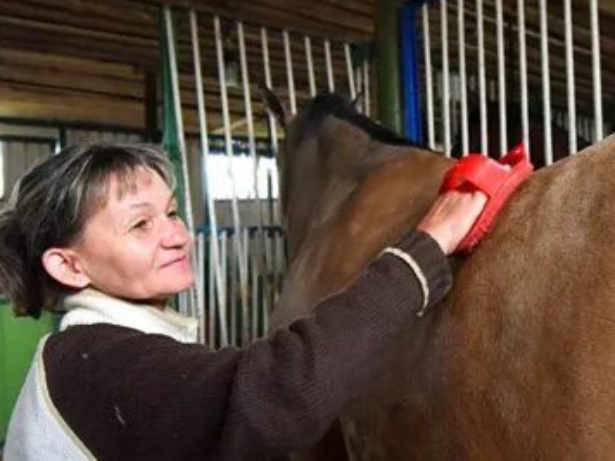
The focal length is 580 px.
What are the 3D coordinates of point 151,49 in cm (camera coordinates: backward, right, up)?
(-532, -133, 159)

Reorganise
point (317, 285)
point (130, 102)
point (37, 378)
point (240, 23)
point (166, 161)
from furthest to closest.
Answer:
point (130, 102) → point (240, 23) → point (317, 285) → point (166, 161) → point (37, 378)

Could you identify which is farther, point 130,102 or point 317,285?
point 130,102

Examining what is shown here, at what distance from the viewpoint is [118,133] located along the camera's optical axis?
6.15 m

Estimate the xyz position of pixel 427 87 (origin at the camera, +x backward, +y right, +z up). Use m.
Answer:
(-2.87, 0.61, 0.73)

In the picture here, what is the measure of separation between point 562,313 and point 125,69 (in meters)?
6.03

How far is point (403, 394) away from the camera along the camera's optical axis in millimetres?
1151

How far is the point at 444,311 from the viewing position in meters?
1.07

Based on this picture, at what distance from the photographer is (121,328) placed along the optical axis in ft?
3.47

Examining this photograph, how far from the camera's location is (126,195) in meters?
1.18

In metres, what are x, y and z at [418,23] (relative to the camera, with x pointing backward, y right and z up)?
(-3.06, 0.61, 1.12)

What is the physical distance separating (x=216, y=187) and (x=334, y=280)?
8773 mm

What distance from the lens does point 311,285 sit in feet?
5.91

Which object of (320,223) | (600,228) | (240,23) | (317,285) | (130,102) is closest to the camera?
(600,228)

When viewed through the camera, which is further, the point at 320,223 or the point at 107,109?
the point at 107,109

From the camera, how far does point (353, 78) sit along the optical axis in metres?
3.67

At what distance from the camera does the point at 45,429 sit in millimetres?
1029

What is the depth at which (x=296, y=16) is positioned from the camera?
4568mm

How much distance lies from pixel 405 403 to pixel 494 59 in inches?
189

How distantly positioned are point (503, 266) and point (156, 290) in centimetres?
66

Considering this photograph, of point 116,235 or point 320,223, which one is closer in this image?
point 116,235

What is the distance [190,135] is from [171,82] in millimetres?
5558

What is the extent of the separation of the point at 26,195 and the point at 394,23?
7.23ft
